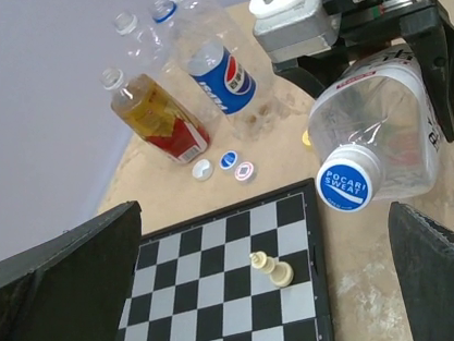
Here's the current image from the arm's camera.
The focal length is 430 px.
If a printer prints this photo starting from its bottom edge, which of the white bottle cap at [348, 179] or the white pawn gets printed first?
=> the white pawn
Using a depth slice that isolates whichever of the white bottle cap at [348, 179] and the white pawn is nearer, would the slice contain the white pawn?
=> no
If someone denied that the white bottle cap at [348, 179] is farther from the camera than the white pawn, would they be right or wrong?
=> right
